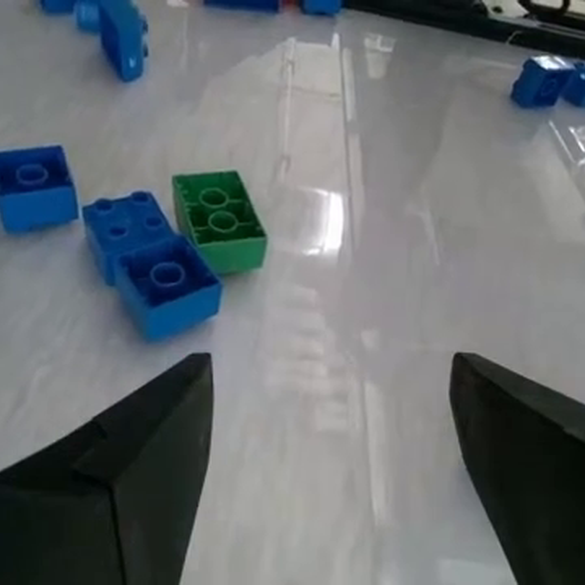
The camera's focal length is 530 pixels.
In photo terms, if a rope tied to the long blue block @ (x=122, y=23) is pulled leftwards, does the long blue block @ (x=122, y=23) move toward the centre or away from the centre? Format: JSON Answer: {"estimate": "away from the centre"}
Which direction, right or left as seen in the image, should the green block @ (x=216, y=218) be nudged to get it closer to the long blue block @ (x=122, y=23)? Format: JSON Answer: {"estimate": "left"}
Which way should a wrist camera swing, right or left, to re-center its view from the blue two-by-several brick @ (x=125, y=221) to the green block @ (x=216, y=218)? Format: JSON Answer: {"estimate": "right"}
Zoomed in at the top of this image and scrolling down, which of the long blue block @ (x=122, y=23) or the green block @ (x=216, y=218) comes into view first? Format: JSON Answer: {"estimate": "the long blue block"}
